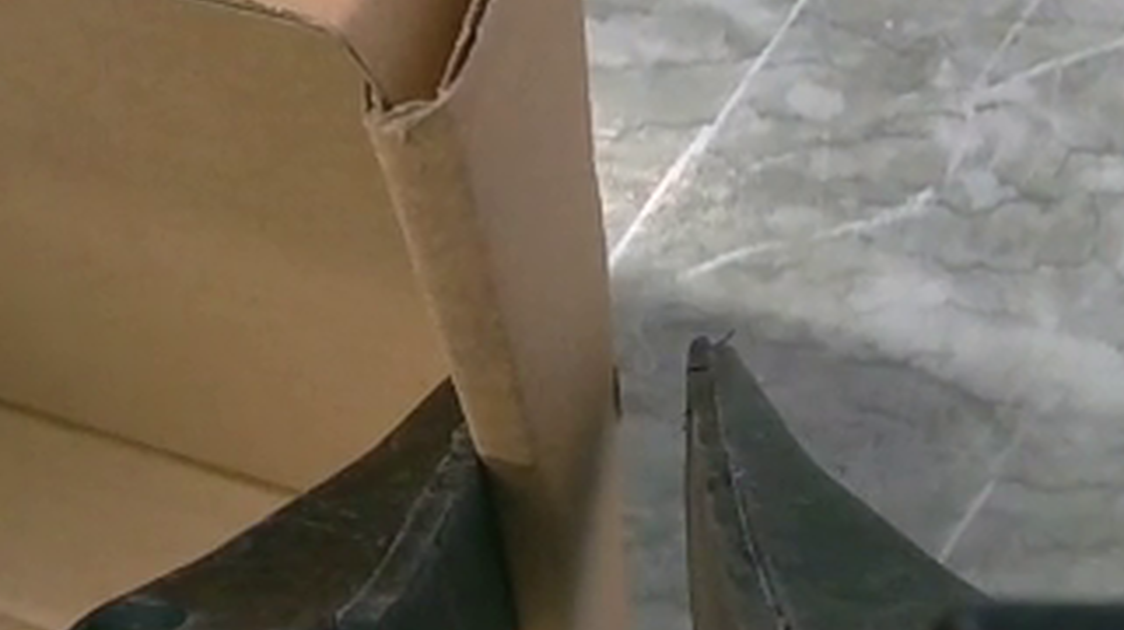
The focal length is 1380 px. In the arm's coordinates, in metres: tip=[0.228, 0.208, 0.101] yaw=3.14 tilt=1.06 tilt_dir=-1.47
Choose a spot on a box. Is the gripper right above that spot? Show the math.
Box: pixel (50, 110)
Going straight down, the gripper lands at: (606, 376)
Offset right in the picture ≈ -0.055 m
Offset up in the picture ≈ 0.027 m
Picture right, in the arm's axes = (cos(yaw), sin(yaw)) = (cos(3.14), sin(3.14)) = (-1.000, 0.002)
Picture up, in the arm's axes = (-sin(yaw), cos(yaw)) = (-0.002, -1.000)
Move = offset right · picture right + offset up · picture up = -0.055 · (-1.000, 0.002) + 0.027 · (-0.002, -1.000) = (0.055, -0.027) m
New position = tip + move = (0.228, 0.208) + (0.055, -0.027) = (0.283, 0.181) m
Length of the move = √(0.055² + (-0.027)²) = 0.061 m
Lined up (within 0.02 m)? 0.061 ≥ 0.02, so no
